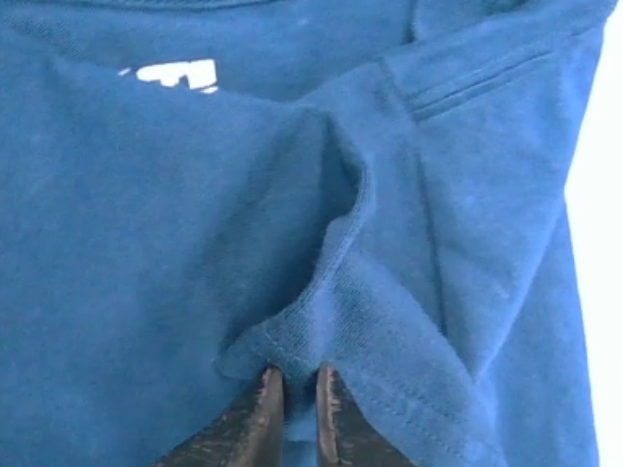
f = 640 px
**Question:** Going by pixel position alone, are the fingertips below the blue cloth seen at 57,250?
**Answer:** Yes.

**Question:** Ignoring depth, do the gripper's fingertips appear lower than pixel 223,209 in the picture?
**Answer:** Yes.

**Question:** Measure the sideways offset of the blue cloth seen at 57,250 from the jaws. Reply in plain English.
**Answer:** The lateral move that lines the hand up with the blue cloth seen at 57,250 is 5.0 centimetres to the left.

